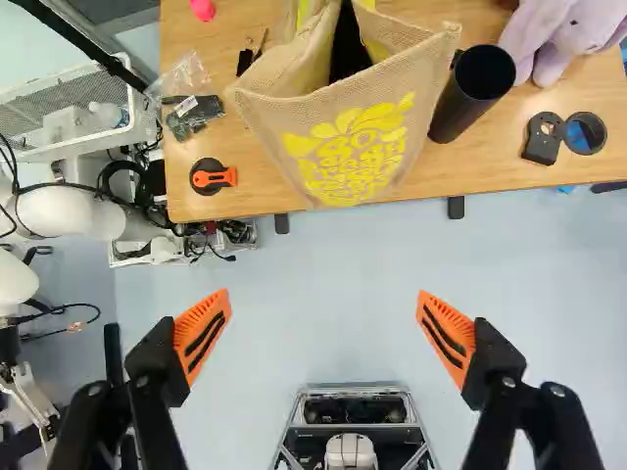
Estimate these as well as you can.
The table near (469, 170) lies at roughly 49.3 centimeters from the camera.
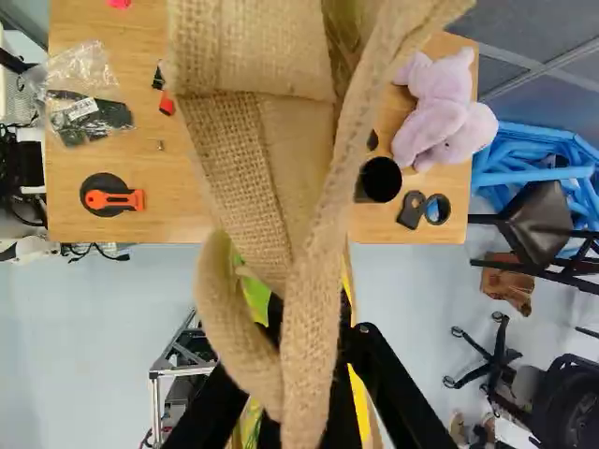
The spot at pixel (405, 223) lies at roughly 61.9 centimeters from the camera.
